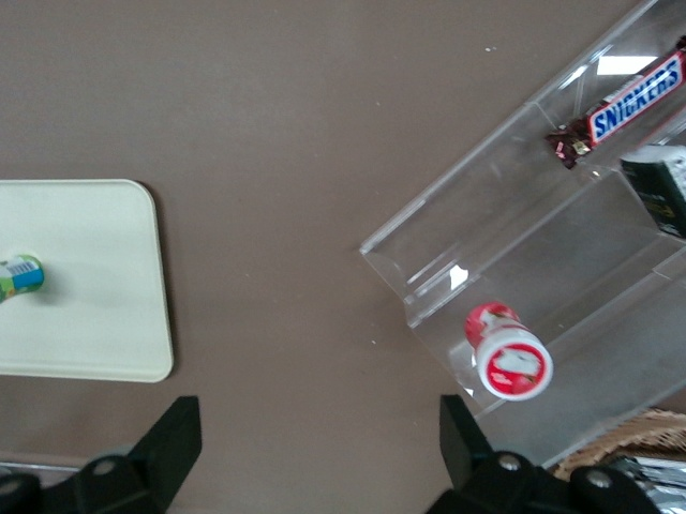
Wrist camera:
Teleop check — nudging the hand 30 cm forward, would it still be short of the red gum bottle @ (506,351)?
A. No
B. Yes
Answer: A
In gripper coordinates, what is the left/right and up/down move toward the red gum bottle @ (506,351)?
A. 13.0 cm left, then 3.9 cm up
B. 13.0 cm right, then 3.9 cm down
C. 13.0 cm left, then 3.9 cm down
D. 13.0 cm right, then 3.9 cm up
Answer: B
